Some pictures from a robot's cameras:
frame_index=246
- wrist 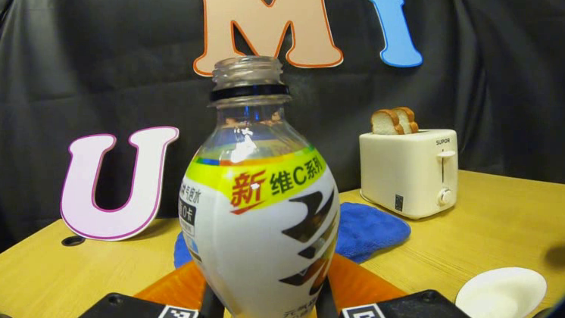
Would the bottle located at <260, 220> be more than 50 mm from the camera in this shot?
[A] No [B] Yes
[B]
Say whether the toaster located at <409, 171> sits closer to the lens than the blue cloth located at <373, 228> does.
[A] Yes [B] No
[B]
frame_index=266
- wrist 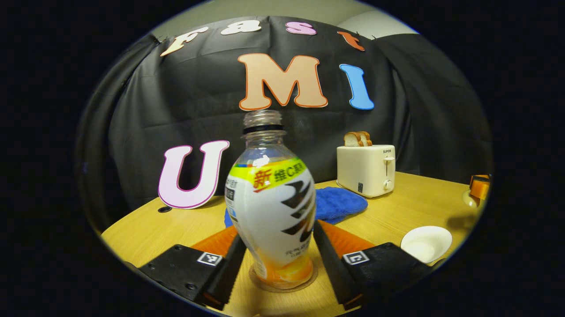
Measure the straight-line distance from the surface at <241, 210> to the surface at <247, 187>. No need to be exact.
16 mm
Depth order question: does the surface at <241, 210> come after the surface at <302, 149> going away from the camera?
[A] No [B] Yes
[A]
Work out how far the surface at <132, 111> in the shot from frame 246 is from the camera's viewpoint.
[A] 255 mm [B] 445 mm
[B]
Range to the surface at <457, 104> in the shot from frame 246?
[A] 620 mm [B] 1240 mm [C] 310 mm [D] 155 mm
[A]
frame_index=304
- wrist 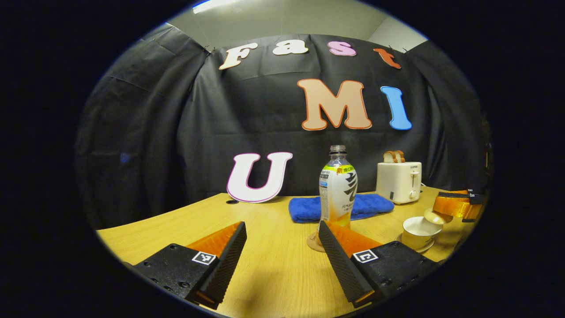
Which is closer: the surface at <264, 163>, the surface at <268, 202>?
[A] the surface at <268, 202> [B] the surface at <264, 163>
[A]
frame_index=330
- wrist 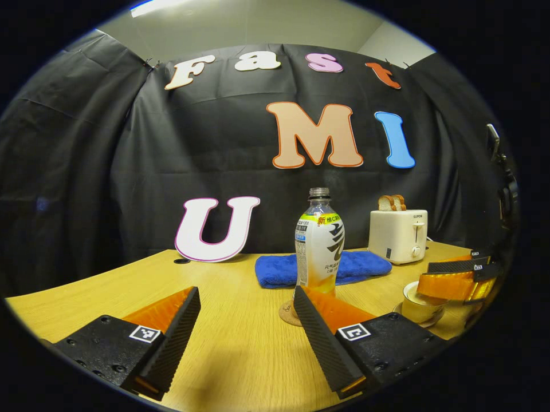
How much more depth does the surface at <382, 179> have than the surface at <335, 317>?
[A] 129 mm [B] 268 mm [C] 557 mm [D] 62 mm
[C]
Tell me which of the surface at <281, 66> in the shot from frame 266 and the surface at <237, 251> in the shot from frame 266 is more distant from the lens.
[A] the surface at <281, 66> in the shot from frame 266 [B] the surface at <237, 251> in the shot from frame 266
[A]
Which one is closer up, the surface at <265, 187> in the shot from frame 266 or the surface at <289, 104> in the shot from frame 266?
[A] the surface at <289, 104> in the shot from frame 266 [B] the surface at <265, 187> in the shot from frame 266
[B]
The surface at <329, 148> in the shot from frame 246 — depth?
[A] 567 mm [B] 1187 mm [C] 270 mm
[A]
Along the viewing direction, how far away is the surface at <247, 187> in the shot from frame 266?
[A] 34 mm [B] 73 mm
[B]
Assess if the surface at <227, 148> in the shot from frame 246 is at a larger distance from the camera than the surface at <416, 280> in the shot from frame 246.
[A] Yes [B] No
[B]
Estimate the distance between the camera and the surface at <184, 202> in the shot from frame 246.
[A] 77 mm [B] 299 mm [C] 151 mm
[A]
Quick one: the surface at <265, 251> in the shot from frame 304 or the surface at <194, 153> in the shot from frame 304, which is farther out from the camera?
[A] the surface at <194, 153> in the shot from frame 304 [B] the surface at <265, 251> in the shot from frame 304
[A]
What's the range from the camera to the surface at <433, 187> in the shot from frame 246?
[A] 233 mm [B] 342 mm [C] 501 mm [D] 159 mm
[B]
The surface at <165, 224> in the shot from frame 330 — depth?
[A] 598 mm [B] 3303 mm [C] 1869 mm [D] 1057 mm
[A]
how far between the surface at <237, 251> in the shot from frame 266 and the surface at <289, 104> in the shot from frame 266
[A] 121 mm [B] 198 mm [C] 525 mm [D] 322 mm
[C]
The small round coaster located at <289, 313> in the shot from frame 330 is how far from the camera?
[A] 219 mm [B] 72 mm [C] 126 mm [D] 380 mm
[A]
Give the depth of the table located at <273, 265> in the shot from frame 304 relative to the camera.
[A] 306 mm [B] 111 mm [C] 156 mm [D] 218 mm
[C]
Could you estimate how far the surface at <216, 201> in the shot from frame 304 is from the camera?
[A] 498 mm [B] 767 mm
[A]
